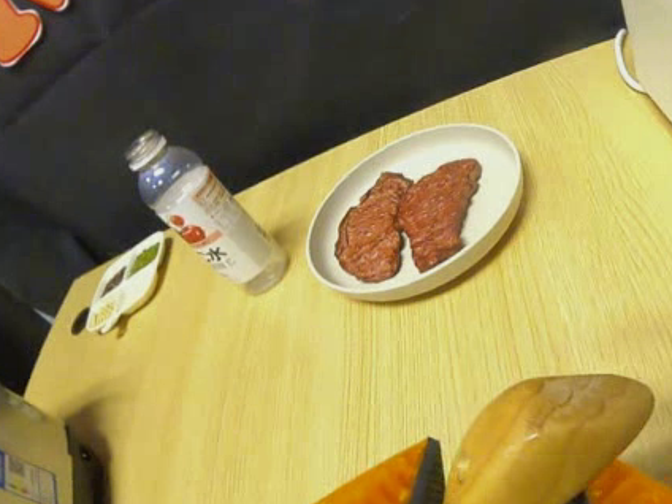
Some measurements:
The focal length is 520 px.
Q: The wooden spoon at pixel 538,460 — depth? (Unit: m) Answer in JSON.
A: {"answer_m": 0.09}
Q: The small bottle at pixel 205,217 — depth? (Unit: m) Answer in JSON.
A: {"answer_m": 0.44}
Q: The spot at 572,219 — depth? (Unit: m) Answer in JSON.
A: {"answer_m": 0.33}
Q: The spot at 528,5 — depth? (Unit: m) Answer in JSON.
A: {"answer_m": 0.47}
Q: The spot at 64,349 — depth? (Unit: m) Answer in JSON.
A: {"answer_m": 0.74}
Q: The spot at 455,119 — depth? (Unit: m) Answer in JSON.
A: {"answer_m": 0.51}
